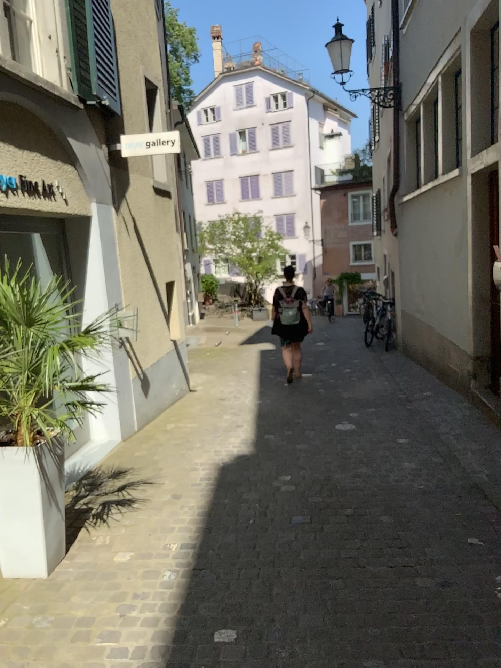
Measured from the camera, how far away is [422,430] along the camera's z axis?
16.2 ft

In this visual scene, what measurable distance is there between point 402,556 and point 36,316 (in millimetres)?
2228

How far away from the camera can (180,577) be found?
2.78 meters

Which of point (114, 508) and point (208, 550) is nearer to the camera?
point (208, 550)

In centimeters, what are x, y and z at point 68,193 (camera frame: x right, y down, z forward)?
(-145, -110, 443)

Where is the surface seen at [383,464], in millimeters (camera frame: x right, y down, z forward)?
(993, 996, 4211)

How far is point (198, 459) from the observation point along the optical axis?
15.0 ft

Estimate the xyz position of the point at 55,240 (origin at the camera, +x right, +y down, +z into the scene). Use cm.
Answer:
(-168, -79, 478)

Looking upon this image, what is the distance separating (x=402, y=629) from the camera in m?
2.30

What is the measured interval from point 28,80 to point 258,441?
10.9 ft

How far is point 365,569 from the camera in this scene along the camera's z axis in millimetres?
2770

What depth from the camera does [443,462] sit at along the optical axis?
417 centimetres

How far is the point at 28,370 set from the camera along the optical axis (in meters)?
3.03

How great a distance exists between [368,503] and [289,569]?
91 centimetres

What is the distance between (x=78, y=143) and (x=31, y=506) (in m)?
3.05

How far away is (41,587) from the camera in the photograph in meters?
2.76

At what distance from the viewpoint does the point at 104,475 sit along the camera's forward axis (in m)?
4.29

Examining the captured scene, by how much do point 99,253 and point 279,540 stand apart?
118 inches

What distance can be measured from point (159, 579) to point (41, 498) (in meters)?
0.71
